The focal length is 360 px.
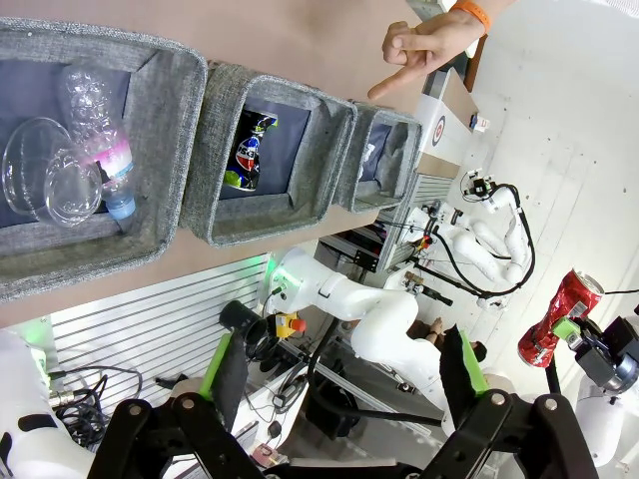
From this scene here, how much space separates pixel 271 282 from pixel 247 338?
17.7 centimetres

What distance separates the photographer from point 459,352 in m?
0.120

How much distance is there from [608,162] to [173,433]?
3.712 m

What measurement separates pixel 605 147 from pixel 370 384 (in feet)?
11.066

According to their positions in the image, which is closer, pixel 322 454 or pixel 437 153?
pixel 437 153

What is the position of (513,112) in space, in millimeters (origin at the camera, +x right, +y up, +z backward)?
(1851, 1292, -3017)

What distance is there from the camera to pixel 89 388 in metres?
0.583

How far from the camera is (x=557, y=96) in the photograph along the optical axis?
2.705 metres

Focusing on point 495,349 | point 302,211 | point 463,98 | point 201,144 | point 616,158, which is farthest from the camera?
point 495,349

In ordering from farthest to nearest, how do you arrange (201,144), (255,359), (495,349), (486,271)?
(495,349) > (486,271) > (255,359) > (201,144)

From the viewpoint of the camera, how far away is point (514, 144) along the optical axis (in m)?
3.080

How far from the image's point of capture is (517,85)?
2.930 metres

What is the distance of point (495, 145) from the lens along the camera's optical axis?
319.2 cm

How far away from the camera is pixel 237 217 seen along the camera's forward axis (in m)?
0.560

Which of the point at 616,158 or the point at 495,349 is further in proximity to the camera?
the point at 495,349

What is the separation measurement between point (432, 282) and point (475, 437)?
295.5cm

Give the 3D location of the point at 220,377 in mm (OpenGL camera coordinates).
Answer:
(-34, -44, -111)

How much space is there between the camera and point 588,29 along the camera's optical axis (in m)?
2.191

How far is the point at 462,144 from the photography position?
258.6 cm

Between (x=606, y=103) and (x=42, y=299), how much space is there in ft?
12.632

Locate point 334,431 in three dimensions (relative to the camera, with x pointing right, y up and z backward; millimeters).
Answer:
(91, -1386, -2458)

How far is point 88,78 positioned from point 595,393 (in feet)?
2.534
